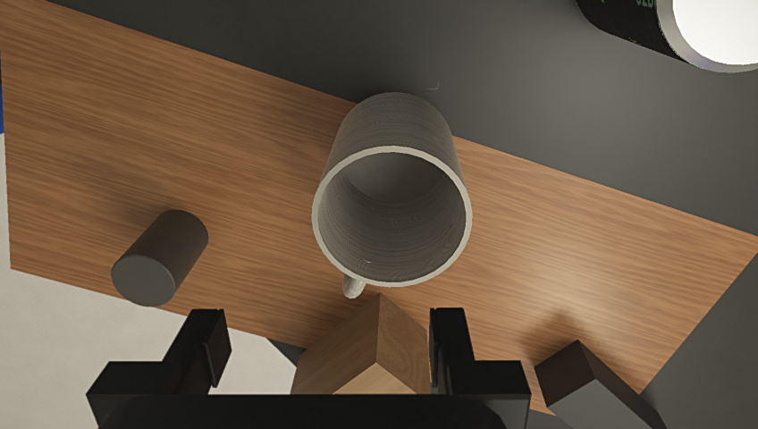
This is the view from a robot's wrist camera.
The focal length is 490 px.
the block at column 592, row 392 from gripper fingertips: 28 cm
fingertip-to-mug at column 391, row 195 distance: 18 cm
fingertip centering move for the block at column 367, row 355: 1 cm to the right; 12 cm down
L/R offset from the jaws to the cylinder at column 160, row 258: 12 cm to the left
L/R of the spot at column 754, row 145 w.r.t. gripper: Right
Cam-frame end effector up/down to face the spot at column 754, row 145: Up
